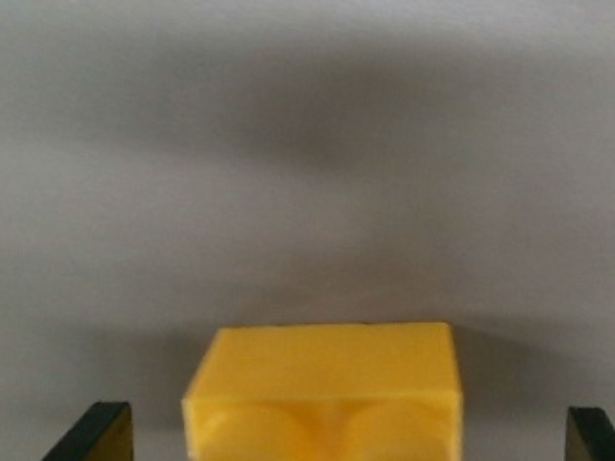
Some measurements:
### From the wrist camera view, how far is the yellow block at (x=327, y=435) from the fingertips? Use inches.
0.7

